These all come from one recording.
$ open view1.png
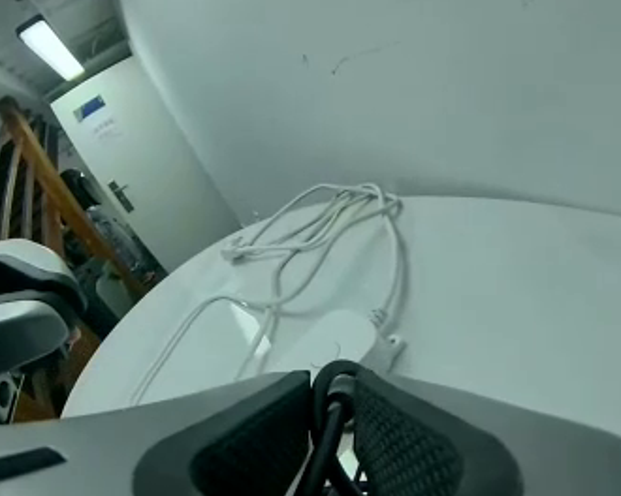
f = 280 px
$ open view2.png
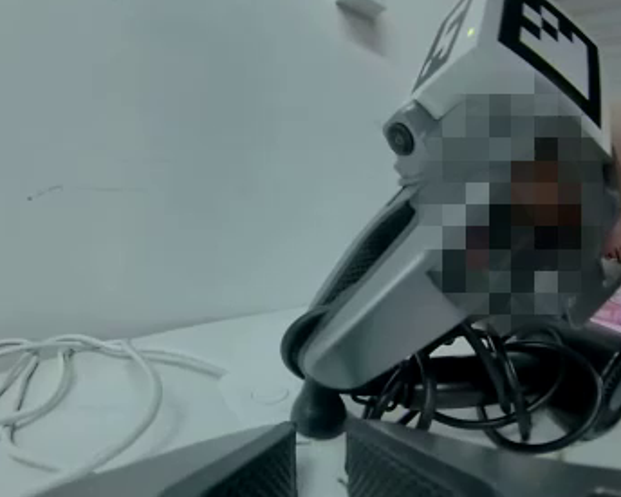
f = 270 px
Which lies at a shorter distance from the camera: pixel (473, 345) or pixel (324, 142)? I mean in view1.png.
pixel (473, 345)
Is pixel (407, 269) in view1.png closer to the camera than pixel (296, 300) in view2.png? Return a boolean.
true
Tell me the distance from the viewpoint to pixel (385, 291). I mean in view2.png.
~10.1 centimeters
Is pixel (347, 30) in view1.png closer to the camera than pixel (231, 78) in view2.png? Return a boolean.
true
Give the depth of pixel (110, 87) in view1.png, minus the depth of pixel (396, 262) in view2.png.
189.5 centimeters
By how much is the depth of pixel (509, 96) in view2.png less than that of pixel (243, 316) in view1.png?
22.9 centimeters
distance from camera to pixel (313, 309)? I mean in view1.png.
~27.2 centimeters
